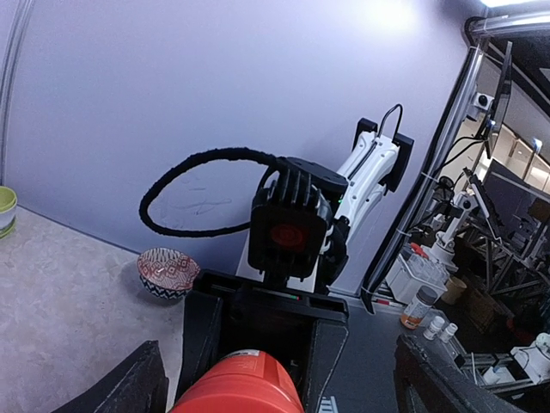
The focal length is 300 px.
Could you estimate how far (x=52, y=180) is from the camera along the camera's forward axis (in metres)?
0.59

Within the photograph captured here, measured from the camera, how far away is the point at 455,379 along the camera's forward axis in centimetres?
6.1

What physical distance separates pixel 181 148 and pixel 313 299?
0.50 metres

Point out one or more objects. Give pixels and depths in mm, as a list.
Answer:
- cap (241, 387): 78 mm

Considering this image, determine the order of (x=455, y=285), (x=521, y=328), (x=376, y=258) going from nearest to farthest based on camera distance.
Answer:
1. (x=376, y=258)
2. (x=521, y=328)
3. (x=455, y=285)

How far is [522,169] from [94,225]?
5308mm

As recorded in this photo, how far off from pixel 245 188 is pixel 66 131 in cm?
43.7

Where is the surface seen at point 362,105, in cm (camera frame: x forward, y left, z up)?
(58.8, -17.8, 20.9)

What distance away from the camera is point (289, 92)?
0.57 metres

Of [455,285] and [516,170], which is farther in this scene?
[516,170]

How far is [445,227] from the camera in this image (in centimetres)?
120.0

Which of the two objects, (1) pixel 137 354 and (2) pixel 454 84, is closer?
(1) pixel 137 354

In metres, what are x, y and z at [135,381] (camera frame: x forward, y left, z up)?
(0.071, 0.041, -0.051)

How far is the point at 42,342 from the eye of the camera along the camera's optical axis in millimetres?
304

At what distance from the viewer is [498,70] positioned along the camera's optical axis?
53.4cm

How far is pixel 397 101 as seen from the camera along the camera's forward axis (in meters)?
0.59

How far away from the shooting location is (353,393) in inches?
17.27

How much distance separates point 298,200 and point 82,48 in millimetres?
655
